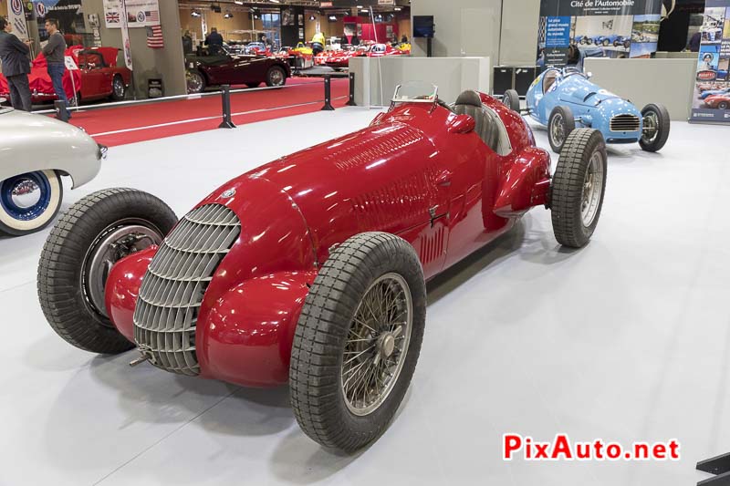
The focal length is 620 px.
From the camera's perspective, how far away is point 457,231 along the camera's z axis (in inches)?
152

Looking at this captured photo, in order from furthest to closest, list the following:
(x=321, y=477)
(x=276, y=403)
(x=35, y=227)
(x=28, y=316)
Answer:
(x=35, y=227) → (x=28, y=316) → (x=276, y=403) → (x=321, y=477)

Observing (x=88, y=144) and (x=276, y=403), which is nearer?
(x=276, y=403)

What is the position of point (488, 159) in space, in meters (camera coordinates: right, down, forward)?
(0.83, -0.57, 4.20)

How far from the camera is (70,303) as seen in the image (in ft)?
9.74

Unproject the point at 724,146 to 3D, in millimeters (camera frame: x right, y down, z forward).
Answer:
(5310, -1430, 9227)

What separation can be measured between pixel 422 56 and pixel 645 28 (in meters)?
6.06

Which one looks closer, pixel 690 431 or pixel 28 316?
pixel 690 431

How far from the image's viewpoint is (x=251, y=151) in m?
9.02

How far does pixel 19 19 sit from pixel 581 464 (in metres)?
22.3

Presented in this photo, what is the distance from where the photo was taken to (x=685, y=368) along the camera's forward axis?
10.3 feet

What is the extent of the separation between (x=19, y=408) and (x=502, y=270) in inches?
121

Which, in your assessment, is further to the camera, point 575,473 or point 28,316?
point 28,316

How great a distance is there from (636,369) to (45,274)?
9.60 feet

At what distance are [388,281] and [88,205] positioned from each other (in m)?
1.58

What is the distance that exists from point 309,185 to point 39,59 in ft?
45.0

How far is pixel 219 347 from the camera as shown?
8.06ft

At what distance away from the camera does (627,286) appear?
418 cm

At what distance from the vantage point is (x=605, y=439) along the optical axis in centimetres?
262

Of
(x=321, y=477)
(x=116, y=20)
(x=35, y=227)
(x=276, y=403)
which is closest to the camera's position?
(x=321, y=477)

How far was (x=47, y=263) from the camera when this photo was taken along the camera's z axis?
9.65 feet

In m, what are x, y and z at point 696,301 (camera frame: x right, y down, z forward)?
(2.10, 0.37, 3.95)

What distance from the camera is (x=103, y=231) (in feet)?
10.3
